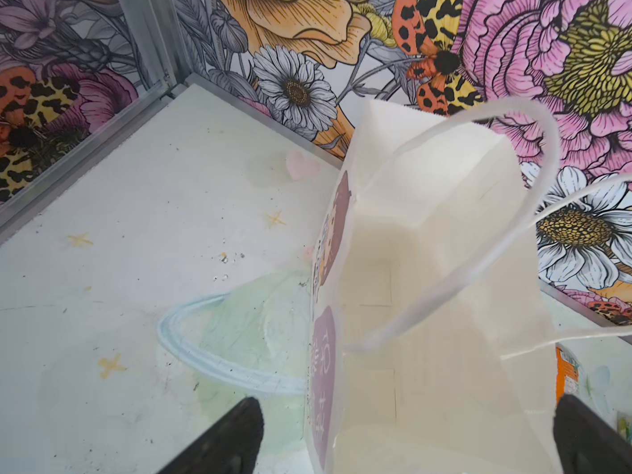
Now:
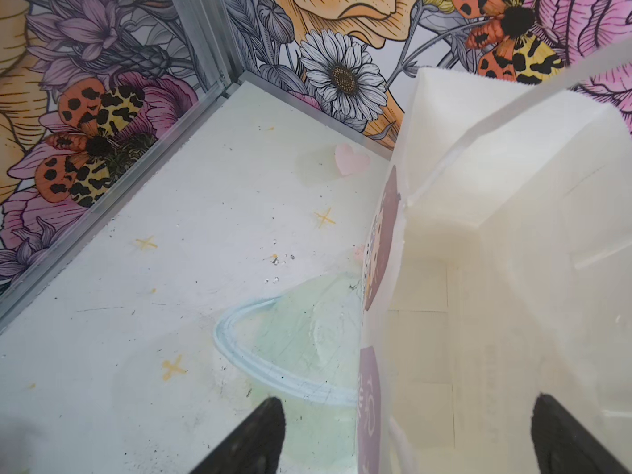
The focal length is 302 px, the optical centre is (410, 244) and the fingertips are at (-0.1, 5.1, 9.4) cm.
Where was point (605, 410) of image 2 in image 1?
[502, 355]
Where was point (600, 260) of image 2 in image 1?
[499, 249]
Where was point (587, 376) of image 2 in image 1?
[491, 335]
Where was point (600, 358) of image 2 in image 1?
[499, 318]
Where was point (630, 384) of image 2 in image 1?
[516, 333]
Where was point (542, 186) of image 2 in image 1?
[462, 195]
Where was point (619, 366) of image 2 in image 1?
[510, 323]
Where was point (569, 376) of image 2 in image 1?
[481, 338]
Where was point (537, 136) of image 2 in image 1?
[456, 155]
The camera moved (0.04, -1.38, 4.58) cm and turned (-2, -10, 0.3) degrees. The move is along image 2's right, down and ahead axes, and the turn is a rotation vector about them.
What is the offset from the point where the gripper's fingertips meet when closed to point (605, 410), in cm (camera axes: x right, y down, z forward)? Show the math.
In image 1: (502, 355)
Lens distortion: small
Corrected for the turn = (502, 355) rotated by (2, 10, -0.3) degrees = (562, 350)
Shift in y = 350 - 410 = -60 px
Pixels from centre = 350 - 244 = 106 px
Depth = (focal length * move down - pixels from centre * move ahead) / shift = (302 * (-1.38) - 106 * 4.58) / (-60) = (-416.76 - 485.48) / (-60) = -902.24 / (-60) = 15.0 cm
Right of the camera ≈ 9.7 cm
Down from the camera ≈ 7.7 cm
From the fingertips = (right, down, depth) - fingertips = (9.7, 7.7, 15.0) - (-0.1, 5.1, 9.4) = (9.8, 2.6, 5.6) cm
Is that point where the fingertips would close? no
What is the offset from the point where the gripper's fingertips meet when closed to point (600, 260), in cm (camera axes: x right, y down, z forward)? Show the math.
In image 1: (499, 249)
Lens distortion: small
Corrected for the turn = (499, 249) rotated by (2, 10, -0.3) degrees = (560, 238)
Shift in x = 560 - 600 = -40 px
Pixels from centre = 560 - 410 = 150 px
Depth = (focal length * move right - pixels from centre * move ahead) / shift = (302 * 0.04 - 150 * 4.58) / (-40) = (12.08 - 687) / (-40) = -674.92 / (-40) = 16.9 cm
Right of the camera = (x - centre x) * depth / focal length = (600 - 410) * 16.9 / 302 = 10.6 cm
Down from the camera = (y - centre y) * depth / focal length = (260 - 244) * 16.9 / 302 = 0.9 cm
From the fingertips = (right, down, depth) - fingertips = (10.6, 0.9, 16.9) - (-0.1, 5.1, 9.4) = (10.7, -4.2, 7.5) cm
Is that point where the fingertips would close? no
